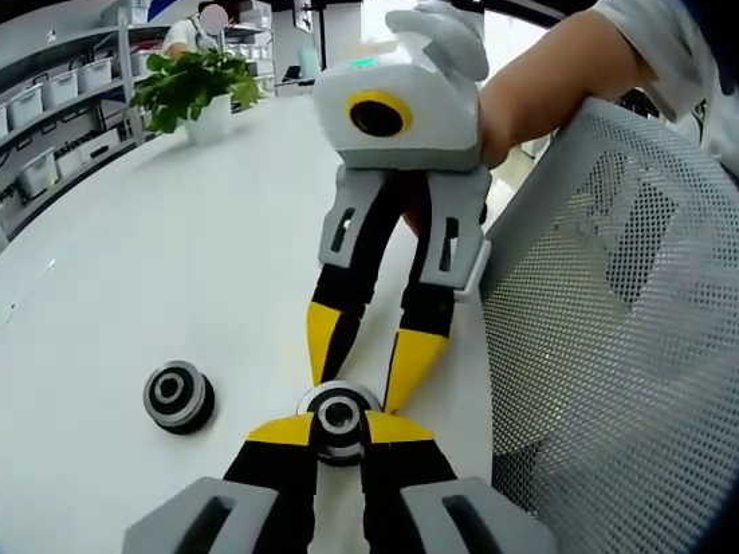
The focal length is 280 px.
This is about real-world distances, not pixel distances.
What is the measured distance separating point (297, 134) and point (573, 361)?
663 mm

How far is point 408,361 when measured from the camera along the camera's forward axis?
0.13 m

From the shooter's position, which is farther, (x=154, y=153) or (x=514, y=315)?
(x=154, y=153)

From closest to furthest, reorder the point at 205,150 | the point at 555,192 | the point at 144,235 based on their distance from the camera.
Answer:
the point at 555,192 < the point at 144,235 < the point at 205,150

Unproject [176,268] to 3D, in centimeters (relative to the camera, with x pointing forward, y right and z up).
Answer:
(22.4, -18.2, 0.9)

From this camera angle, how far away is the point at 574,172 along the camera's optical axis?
0.17m

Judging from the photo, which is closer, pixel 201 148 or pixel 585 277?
pixel 585 277

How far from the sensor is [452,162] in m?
0.12

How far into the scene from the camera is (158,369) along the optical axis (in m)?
0.13

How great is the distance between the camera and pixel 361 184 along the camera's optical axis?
152 mm

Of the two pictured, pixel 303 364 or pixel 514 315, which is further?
pixel 514 315

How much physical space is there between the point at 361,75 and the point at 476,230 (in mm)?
84

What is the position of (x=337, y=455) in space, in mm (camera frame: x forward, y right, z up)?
(110, -14, -81)

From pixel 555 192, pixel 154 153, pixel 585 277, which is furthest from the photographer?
pixel 154 153

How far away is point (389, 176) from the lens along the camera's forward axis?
15.0 cm

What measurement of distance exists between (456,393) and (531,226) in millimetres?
153

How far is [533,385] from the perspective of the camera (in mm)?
161

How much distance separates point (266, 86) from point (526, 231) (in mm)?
4653

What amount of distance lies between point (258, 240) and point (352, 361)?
158 millimetres

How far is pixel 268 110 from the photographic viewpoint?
1.01 meters

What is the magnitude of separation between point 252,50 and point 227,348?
439.5 cm

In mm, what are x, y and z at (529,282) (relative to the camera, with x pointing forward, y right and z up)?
(206, 131, -3)

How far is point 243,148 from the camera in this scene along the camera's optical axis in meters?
0.53
